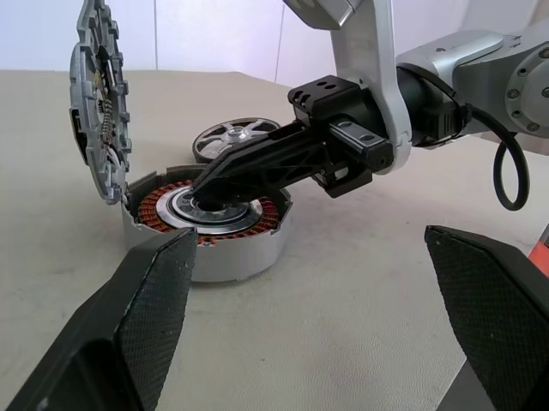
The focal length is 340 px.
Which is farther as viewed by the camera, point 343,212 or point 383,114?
point 343,212

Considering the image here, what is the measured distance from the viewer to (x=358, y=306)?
0.18 metres

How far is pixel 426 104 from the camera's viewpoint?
7.12 inches

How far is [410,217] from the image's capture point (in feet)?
0.91

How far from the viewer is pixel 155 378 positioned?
71 mm

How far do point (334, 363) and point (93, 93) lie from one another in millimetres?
150

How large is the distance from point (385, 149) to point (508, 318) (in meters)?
0.09

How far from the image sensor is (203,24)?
0.75 metres

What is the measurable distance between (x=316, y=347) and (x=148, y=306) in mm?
106

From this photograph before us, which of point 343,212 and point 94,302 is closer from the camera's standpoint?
point 94,302

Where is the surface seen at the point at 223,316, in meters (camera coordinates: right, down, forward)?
(-0.025, 0.053, 0.163)

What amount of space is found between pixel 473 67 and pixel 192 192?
6.72 inches

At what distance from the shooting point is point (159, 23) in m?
0.70

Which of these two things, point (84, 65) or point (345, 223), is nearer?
point (84, 65)

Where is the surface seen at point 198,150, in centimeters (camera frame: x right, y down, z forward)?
(-7.1, -5.2, 31.0)

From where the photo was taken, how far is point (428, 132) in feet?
0.60

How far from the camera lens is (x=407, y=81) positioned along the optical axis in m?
0.18

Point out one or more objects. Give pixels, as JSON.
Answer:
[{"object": "spoked rotor", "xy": [237, 138]}, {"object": "lid", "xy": [99, 99]}]
